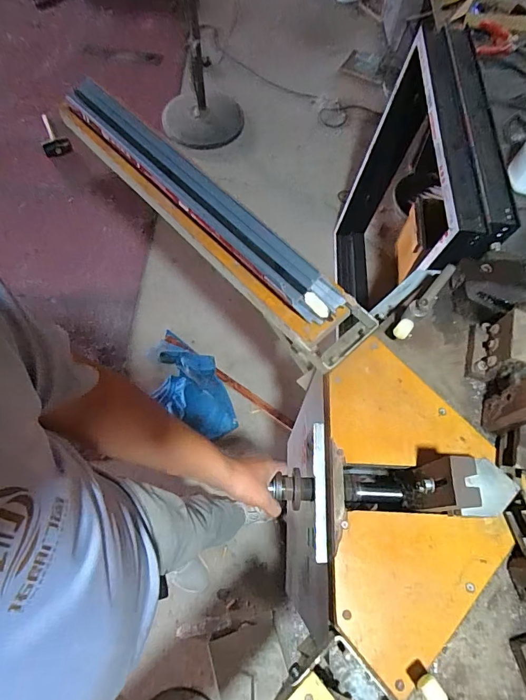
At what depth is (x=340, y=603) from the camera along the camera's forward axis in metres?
0.52

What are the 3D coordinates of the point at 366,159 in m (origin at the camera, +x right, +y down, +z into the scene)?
(0.385, -0.712, 1.524)

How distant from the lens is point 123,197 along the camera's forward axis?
197.8 cm

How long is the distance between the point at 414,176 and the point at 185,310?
3.978ft

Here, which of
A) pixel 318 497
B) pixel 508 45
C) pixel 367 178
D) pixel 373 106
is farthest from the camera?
pixel 373 106

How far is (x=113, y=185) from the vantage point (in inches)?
79.99

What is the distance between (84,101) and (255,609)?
143.6 cm

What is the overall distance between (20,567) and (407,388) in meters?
0.54

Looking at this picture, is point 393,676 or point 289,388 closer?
point 393,676

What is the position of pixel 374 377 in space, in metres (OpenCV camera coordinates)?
(0.175, 0.044, 0.642)

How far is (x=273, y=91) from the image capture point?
2.47 metres

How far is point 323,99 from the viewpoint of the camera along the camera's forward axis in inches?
93.27

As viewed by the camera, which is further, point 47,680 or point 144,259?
point 144,259

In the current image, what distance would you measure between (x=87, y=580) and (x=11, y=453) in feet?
0.46

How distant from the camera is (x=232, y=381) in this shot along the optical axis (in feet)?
5.21

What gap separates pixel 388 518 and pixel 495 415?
0.691 ft

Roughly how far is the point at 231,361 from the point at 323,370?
3.273 ft

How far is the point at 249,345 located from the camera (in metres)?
1.67

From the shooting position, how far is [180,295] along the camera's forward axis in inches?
71.45

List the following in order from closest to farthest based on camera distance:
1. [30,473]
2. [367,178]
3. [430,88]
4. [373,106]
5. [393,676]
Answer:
[30,473], [393,676], [430,88], [367,178], [373,106]

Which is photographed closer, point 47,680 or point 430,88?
point 47,680

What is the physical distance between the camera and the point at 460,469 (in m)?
0.48

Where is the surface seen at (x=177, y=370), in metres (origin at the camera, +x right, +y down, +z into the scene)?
(-0.330, 0.081, 1.580)
